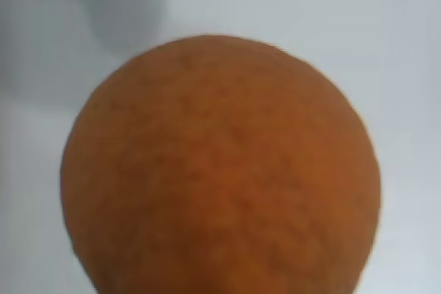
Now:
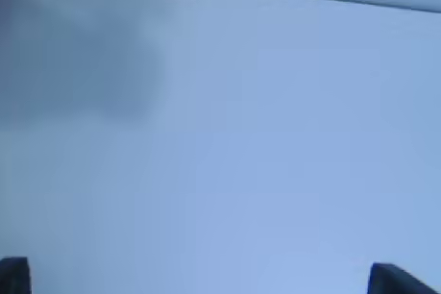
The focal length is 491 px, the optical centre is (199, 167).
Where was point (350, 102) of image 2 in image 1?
out of view
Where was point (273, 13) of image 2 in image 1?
out of view
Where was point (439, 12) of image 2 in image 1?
out of view
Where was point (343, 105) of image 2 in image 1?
out of view
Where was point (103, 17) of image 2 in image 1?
out of view
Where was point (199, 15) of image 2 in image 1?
out of view
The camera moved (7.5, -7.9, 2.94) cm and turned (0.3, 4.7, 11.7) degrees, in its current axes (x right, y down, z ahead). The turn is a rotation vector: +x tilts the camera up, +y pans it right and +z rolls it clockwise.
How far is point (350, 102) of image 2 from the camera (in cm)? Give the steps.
Same point in image 1: out of view, so can't triangulate
Depth by eye ≈ 30.8 cm
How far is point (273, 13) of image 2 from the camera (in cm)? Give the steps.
Same point in image 1: out of view, so can't triangulate
Depth by eye ≈ 31.2 cm
